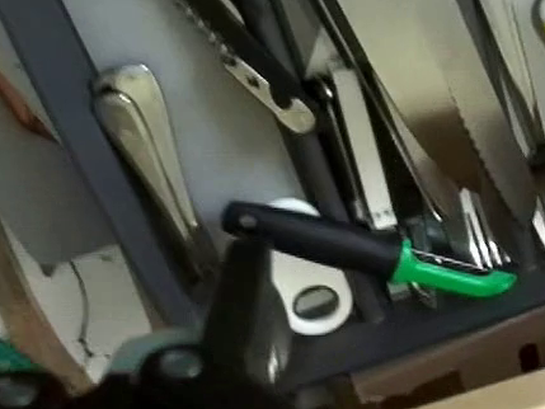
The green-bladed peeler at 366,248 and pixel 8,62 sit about 9.0 inches from each other.
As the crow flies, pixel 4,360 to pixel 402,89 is 12.2 inches.
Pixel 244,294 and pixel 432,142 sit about 16.7 inches from each other.
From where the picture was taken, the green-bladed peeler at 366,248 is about 22.1 inches away.
